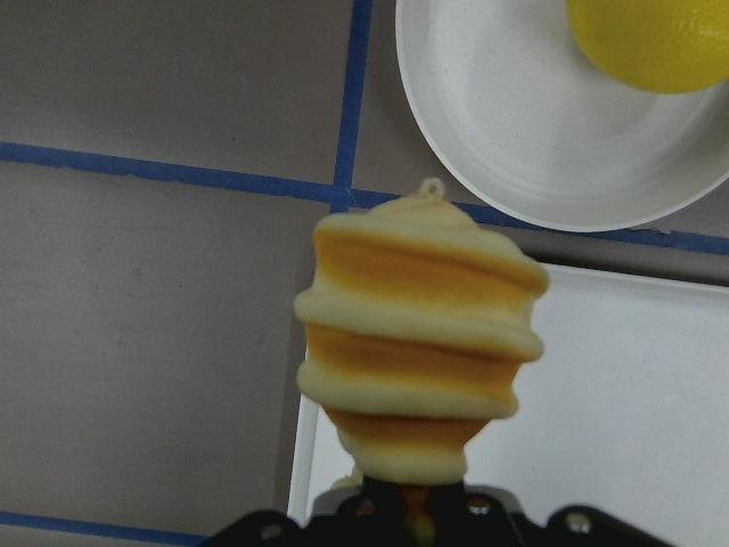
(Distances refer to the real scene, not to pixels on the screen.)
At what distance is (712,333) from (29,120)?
39.9cm

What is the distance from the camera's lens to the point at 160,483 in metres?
0.337

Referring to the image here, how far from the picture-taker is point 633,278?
0.947 feet

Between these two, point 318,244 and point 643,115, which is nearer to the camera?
point 318,244

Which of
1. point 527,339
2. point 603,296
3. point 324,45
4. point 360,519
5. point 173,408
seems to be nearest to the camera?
point 360,519

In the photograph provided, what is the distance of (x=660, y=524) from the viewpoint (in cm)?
33.2

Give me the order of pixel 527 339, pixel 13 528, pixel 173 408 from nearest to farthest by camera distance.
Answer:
pixel 527 339
pixel 173 408
pixel 13 528

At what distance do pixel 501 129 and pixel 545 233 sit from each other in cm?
6.3

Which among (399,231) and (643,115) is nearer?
(399,231)

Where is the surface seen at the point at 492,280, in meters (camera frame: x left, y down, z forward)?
(-0.032, 0.001, 0.133)

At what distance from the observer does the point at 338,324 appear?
5.07 inches

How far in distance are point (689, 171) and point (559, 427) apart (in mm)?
162

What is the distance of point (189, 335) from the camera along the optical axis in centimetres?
31.1

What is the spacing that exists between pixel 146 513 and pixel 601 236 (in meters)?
0.330

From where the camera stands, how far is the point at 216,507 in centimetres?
34.1

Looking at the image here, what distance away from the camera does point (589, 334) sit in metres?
0.307

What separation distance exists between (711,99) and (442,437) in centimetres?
24.8

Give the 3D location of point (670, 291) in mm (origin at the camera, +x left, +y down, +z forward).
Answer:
(-173, 9, 300)

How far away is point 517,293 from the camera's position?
0.450ft

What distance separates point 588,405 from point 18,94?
36.3 cm

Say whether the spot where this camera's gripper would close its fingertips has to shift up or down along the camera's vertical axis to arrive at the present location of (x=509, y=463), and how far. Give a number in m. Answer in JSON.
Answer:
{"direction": "down", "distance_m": 0.058}

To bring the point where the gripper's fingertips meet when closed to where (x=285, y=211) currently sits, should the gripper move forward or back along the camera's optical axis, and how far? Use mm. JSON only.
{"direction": "forward", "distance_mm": 132}

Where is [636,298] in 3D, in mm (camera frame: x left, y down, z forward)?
(-154, 13, 301)

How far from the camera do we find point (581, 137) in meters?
0.277

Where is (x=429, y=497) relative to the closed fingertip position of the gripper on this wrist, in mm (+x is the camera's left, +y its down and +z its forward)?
(-3, -5, -36)

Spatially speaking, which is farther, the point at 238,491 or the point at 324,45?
the point at 238,491

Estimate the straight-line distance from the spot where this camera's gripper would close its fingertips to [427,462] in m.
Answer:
0.036
